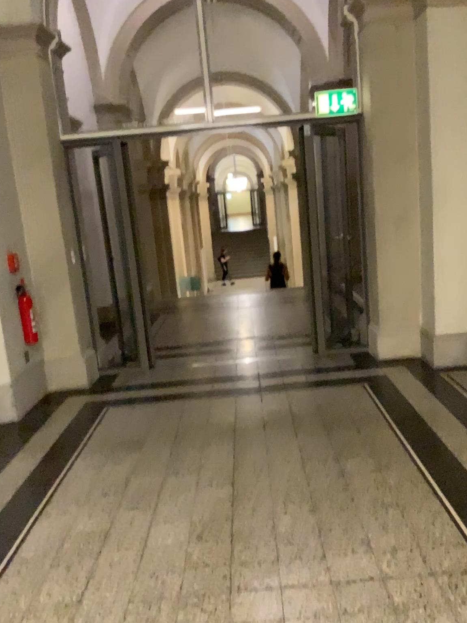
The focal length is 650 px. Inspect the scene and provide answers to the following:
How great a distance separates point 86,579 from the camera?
273cm

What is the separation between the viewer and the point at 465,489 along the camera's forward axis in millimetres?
3194

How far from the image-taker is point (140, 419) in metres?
4.85

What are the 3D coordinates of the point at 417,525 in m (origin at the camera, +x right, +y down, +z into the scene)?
(0.83, 0.97, 2.90)

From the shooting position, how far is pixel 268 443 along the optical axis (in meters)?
4.12

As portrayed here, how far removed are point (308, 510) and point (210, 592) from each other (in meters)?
0.76

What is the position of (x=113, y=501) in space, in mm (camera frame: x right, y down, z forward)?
(-643, 1017, 3478)

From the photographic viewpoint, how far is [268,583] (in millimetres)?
2581

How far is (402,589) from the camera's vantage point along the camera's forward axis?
244 cm

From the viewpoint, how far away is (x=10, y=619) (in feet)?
8.22

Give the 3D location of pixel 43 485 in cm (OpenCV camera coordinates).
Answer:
(-110, 101, 377)

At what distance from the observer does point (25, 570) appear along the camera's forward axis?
9.38 feet

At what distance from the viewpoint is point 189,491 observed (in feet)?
11.5
